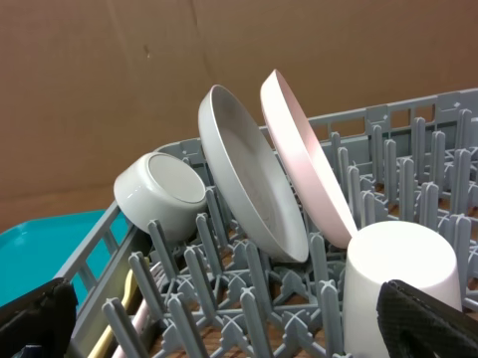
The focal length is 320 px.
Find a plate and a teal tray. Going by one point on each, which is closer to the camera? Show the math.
Plate: at (294, 138), depth ≈ 23.6 cm
Teal tray: at (17, 263), depth ≈ 49.6 cm
Depths: 23.6 < 49.6
Answer: plate
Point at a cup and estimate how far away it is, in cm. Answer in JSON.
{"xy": [398, 252], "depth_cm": 18.6}
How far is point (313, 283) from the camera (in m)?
0.297
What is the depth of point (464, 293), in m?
0.258
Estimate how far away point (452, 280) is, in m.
0.167
